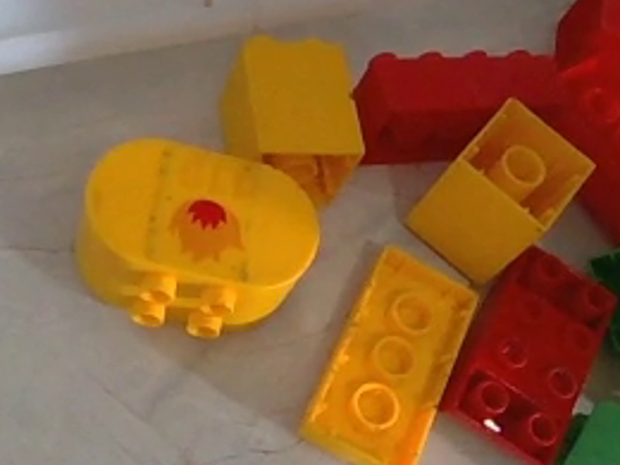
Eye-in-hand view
(1) For my lab report, what is the width of the yellow brick at (370, 416), in cm? Leave out the unit.
Solution: 3.1
(2) camera to the yellow brick at (370, 416) distance pls
I need it in cm. Leave out the unit.
Solution: 25.8
